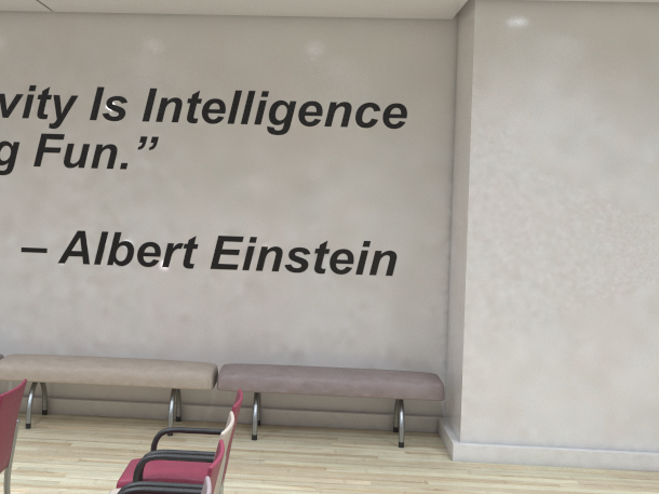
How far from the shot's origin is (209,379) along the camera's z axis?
7.75 metres

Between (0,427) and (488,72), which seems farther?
(488,72)

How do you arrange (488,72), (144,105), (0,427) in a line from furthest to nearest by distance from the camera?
1. (144,105)
2. (488,72)
3. (0,427)

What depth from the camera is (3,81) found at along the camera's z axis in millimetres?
8143

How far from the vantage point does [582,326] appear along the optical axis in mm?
7500

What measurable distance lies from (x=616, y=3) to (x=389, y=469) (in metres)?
3.87

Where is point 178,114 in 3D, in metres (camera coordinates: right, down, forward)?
(-1.31, -1.15, 8.19)

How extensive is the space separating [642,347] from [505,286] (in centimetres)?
111

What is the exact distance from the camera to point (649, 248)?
7.47m

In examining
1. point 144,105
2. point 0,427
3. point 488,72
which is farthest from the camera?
point 144,105

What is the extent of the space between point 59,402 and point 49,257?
4.15 ft

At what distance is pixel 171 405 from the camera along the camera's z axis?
7767 mm

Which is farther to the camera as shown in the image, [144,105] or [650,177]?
[144,105]

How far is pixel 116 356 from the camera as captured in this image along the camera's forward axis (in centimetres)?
830

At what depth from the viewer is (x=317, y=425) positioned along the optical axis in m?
8.31

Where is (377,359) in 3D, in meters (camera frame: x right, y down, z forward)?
(0.40, 0.96, 8.34)

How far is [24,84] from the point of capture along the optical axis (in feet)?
26.7

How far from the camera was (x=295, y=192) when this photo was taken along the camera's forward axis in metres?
8.25

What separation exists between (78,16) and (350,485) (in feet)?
14.9

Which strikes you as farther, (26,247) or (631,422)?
(26,247)

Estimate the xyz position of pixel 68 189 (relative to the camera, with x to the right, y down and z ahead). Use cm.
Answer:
(-228, -50, 821)

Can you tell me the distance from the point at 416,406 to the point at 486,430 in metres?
0.96

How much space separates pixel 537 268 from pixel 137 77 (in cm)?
369
